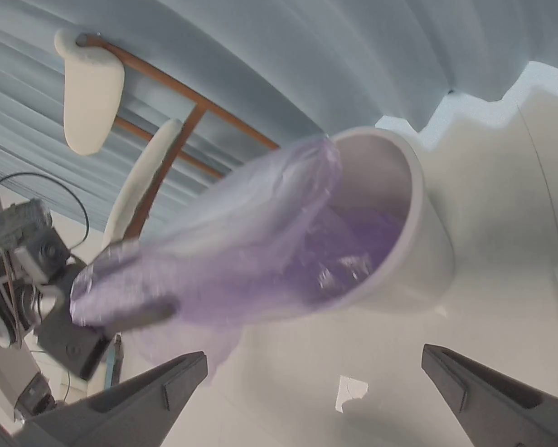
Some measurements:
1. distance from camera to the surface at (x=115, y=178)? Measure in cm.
Approximately 90.9 cm.
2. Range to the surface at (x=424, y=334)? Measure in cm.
Approximately 30.2 cm.
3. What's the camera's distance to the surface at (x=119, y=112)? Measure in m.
Approximately 0.674 m.
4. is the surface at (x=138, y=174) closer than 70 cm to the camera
Yes.
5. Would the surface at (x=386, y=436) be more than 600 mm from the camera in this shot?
No.
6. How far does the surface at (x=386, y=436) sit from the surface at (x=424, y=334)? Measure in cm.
Approximately 18.5 cm.
